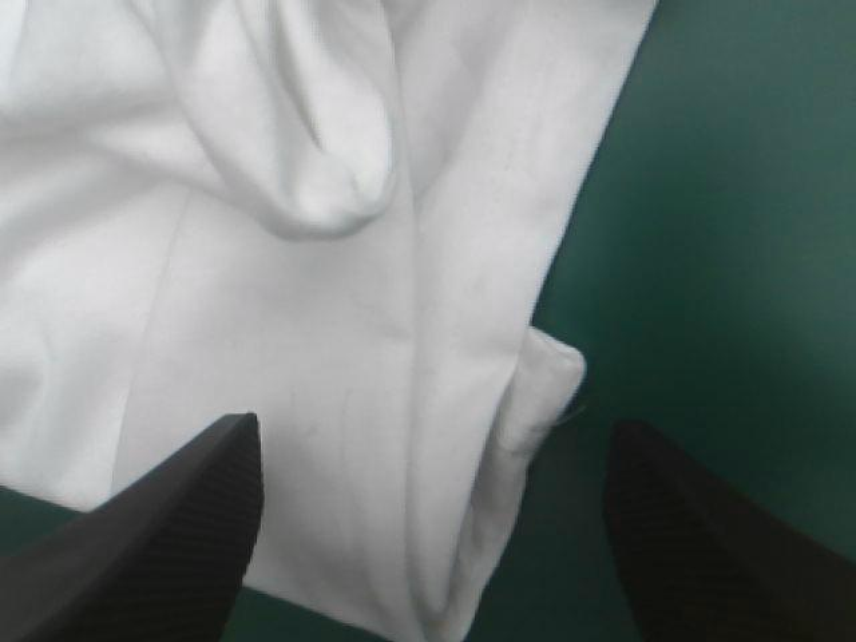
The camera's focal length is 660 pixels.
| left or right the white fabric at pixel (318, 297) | left |
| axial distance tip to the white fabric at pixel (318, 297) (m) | 0.035 |
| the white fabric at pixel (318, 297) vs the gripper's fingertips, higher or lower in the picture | higher |
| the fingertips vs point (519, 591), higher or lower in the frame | higher |
